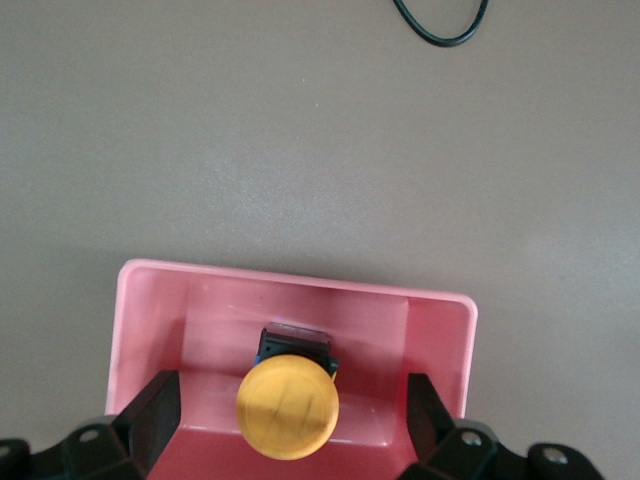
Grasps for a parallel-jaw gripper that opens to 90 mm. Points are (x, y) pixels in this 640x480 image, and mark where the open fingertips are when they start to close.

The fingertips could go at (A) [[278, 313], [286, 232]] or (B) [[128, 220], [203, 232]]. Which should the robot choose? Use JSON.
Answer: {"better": "A", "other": "slips"}

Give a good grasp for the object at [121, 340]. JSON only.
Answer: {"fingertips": [[303, 301], [307, 250]]}

